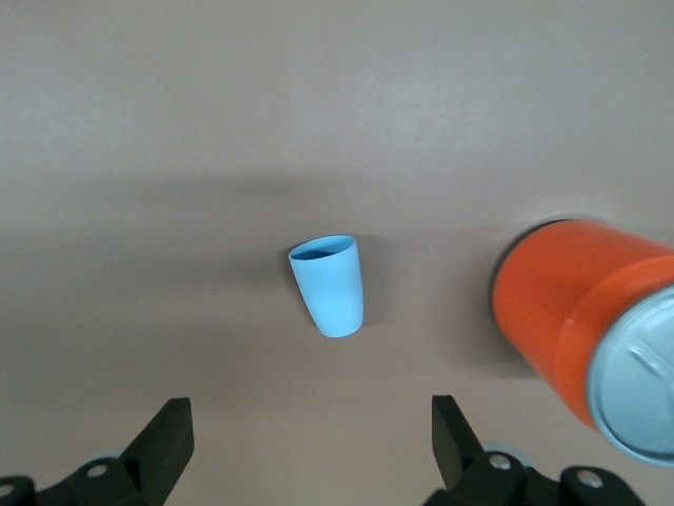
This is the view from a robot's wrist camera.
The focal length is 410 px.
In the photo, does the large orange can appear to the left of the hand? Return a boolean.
false

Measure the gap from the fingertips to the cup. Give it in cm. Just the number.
28.6

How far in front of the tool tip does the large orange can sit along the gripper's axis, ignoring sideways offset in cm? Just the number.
18.0

